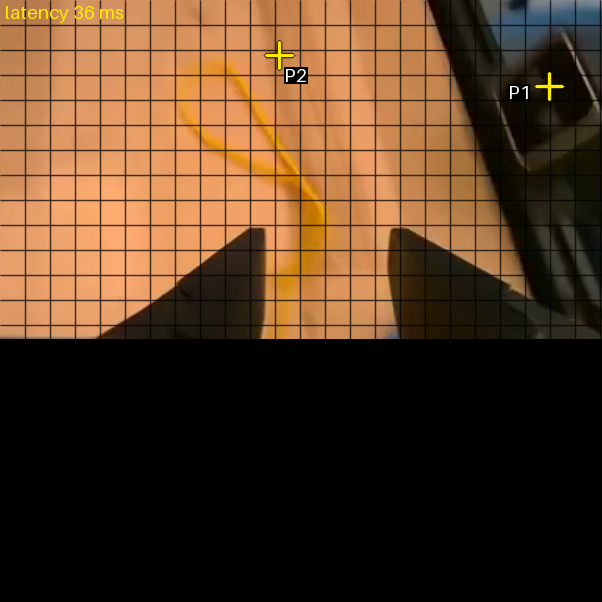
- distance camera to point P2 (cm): 22.1
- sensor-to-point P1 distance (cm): 18.4
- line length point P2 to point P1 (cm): 11.6
